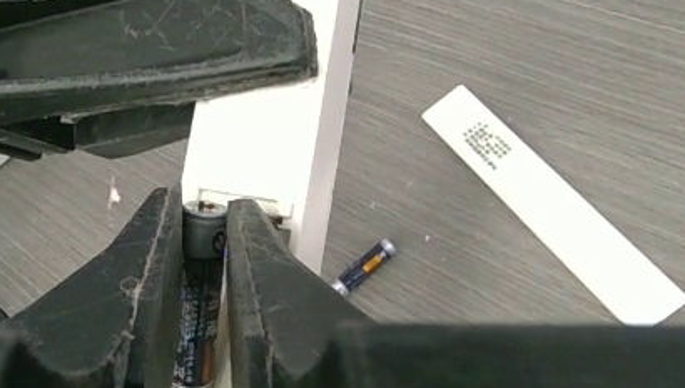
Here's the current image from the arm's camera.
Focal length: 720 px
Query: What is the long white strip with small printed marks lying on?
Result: a grey, streaky surface
Query: Can you tell how far the battery at column 197, row 320 is from the camera in centimeters? Write numbers in words.
Result: fourteen centimetres
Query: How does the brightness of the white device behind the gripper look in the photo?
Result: It is overexposed, so its surface looks almost pure white with little detail.
Query: need distance the spot at pixel column 490, row 219 to the spot at pixel column 263, row 4
(in centimeters) Write numbers in words.
Result: twenty-six centimetres
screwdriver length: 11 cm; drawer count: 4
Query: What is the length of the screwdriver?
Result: 11 cm
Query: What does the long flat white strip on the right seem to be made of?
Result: It seems to be made of plastic.
Query: How far are the battery at column 197, row 320 and the spot at pixel column 592, row 72 from each other in centimeters? Write numbers in words.
Result: thirty-two centimetres
